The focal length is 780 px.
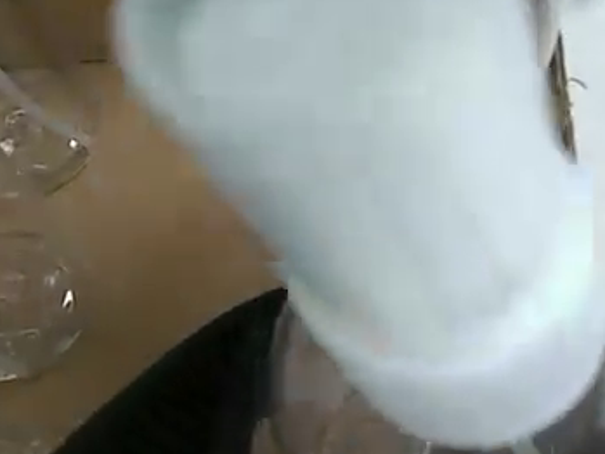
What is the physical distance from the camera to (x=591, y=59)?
223mm

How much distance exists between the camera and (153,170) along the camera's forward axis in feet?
0.678

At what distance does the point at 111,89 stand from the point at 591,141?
0.133 m

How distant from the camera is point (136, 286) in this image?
0.628ft

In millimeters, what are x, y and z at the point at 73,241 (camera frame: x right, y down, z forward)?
(-56, 4, 199)

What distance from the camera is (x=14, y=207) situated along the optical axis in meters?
0.204

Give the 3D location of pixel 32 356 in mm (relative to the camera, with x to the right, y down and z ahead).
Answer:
(-62, 30, 184)

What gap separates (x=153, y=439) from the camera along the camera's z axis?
0.099 m

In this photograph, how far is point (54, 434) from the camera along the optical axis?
0.577 ft

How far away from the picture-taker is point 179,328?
18.5cm

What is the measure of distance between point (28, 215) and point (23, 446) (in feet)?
0.191

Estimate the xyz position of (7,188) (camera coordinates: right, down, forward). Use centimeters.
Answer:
(-7.5, -1.0, 20.6)

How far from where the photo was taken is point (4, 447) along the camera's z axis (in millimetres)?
175

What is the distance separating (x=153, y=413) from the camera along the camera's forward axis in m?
0.103
